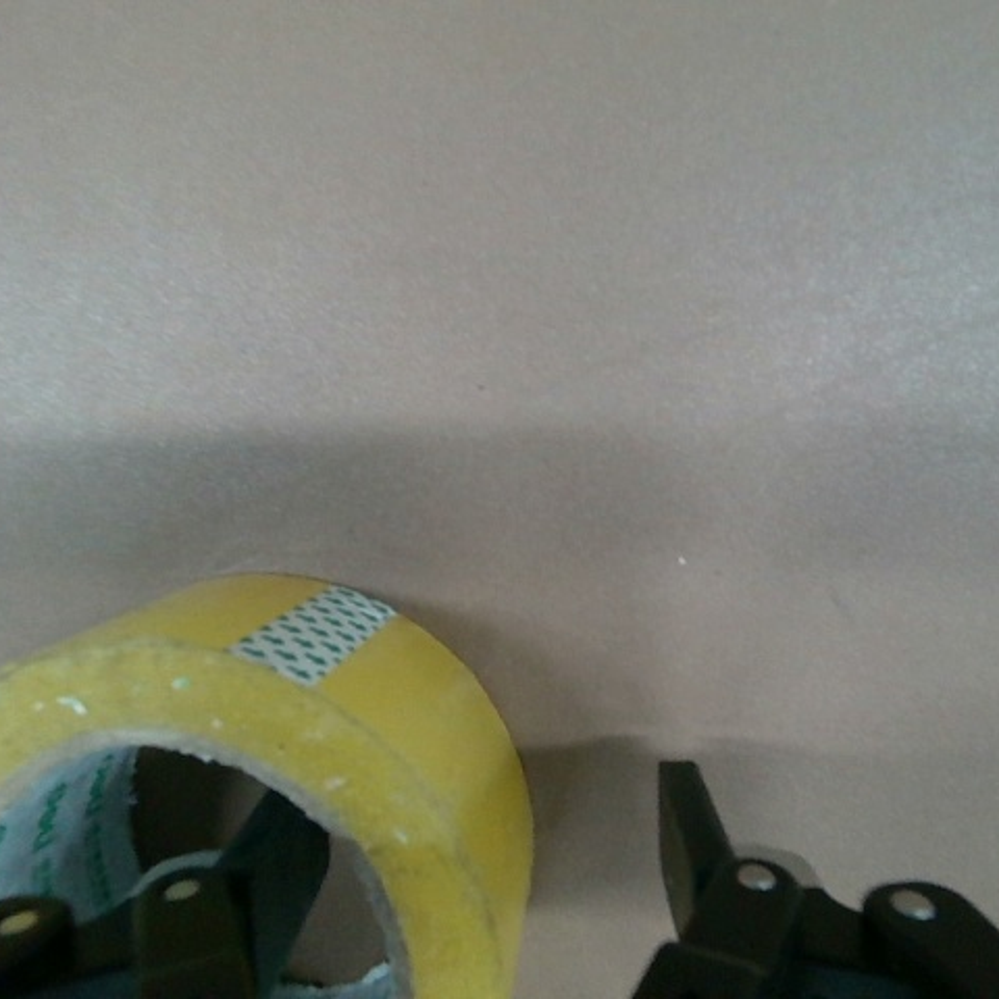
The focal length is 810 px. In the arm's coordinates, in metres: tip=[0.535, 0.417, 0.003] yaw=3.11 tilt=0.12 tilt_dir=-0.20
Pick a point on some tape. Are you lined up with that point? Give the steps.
Tape: at (361, 716)
Where the gripper would land: (491, 795)
Offset right in the image ~ -0.012 m
Offset up in the image ~ 0.032 m
Image right, in the arm's axes = (cos(yaw), sin(yaw)) = (cos(3.11), sin(3.11)) = (-1.000, 0.032)
Image up, in the arm's axes = (-sin(yaw), cos(yaw)) = (-0.032, -1.000)
Move = offset right * image right + offset up * image up = -0.012 * (-1.000, 0.032) + 0.032 * (-0.032, -1.000) = (0.011, -0.032) m
Target = tip + move = (0.535, 0.417) + (0.011, -0.032) = (0.546, 0.385) m
Distance to move = sqrt(0.011**2 + (-0.032)**2) = 0.034 m
Lined up (within 0.02 m)? 0.034 >= 0.02, so no
